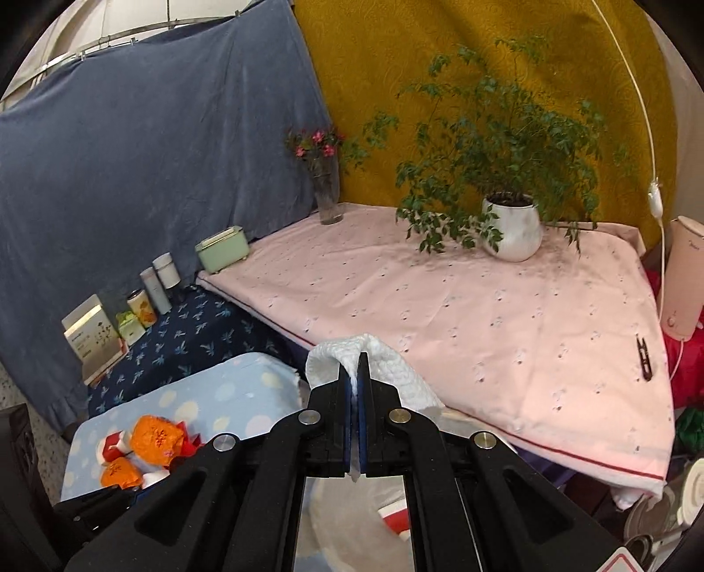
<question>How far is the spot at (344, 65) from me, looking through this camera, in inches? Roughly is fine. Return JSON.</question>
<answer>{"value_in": 28}</answer>
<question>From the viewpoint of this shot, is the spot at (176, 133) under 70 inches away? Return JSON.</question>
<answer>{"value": true}</answer>
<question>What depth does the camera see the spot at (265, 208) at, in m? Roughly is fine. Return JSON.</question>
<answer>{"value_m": 1.11}</answer>
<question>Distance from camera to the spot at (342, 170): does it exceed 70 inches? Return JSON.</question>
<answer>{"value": false}</answer>
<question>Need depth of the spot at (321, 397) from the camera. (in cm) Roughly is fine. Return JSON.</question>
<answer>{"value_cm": 9}</answer>
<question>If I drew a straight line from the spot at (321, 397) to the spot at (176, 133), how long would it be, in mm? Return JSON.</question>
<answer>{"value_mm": 1128}</answer>
